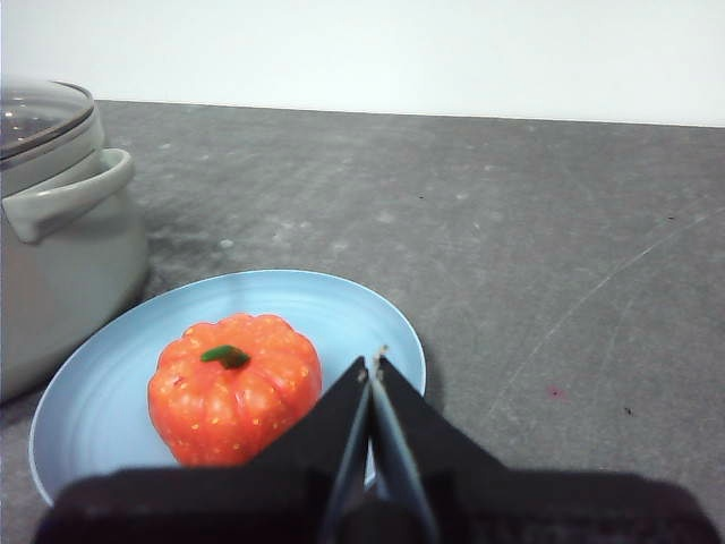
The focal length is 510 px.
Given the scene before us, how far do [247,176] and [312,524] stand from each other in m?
0.56

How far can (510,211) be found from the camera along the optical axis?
47.8cm

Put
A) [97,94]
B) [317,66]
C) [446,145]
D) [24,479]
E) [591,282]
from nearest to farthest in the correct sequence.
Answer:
[24,479]
[591,282]
[446,145]
[317,66]
[97,94]

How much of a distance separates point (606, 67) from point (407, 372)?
56.8 centimetres

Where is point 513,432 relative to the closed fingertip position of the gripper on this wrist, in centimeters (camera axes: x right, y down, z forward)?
(7.4, 5.8, 13.3)

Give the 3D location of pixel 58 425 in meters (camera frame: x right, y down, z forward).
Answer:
(-0.159, 0.079, 0.260)

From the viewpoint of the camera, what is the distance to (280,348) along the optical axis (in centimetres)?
24.2

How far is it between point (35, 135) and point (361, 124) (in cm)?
51.5

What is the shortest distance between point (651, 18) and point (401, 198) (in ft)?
1.31

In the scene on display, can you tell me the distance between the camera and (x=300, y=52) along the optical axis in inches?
30.32

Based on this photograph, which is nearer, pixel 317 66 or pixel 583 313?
pixel 583 313

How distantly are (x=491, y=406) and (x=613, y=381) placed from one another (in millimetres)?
74

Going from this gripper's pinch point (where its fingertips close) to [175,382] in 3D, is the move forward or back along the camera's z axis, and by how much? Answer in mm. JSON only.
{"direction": "forward", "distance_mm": 93}

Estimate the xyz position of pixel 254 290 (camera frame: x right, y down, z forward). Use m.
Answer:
(-0.082, 0.014, 0.356)

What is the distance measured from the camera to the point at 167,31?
2.671 ft

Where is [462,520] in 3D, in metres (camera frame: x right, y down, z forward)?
(0.010, 0.026, 0.054)

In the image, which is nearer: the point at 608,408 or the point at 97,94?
the point at 608,408

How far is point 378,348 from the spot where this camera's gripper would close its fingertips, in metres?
0.18

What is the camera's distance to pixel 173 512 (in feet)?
0.17

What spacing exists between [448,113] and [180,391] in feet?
2.07

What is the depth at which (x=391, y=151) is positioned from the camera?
2.076 ft

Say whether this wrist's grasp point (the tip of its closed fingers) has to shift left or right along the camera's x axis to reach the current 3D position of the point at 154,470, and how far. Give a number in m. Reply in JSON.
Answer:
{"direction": "left", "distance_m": 0.024}

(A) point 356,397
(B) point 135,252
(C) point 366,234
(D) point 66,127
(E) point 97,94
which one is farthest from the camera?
(E) point 97,94

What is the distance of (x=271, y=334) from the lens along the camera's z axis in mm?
249

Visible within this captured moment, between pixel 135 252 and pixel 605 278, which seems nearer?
pixel 135 252

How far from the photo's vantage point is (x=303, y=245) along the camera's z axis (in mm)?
443

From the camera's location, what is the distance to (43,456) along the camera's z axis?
9.38 inches
